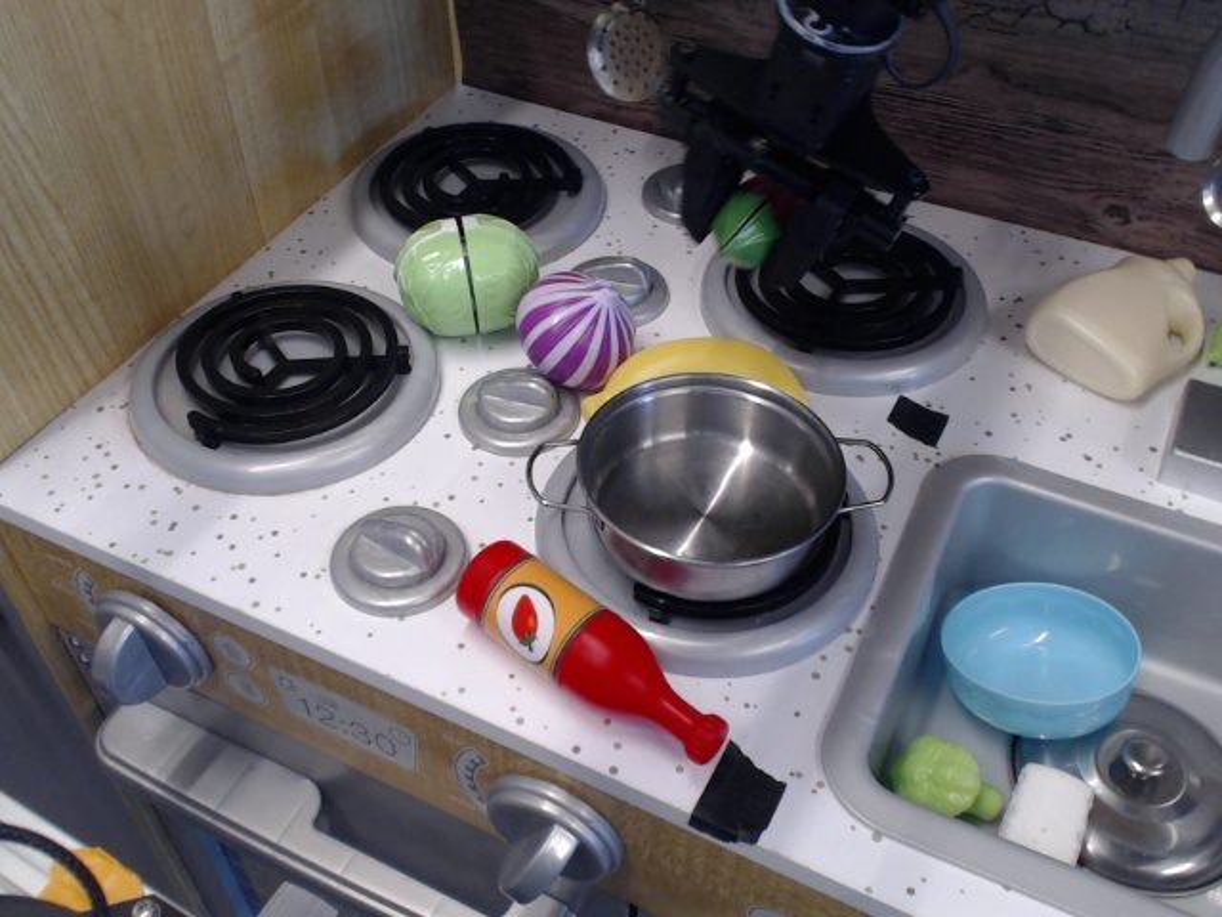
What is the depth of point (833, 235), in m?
0.415
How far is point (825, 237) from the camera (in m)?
0.415
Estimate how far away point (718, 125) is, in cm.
41.5
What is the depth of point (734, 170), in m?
0.448
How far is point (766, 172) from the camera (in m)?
0.422
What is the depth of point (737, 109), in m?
0.403
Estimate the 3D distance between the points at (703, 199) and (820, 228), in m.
0.048
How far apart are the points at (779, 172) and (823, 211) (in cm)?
2.4
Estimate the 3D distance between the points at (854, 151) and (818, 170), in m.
0.021
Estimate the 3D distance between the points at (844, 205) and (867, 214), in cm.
1.1
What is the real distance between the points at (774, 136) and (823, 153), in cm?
1.8
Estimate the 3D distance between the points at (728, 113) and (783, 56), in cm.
4.1
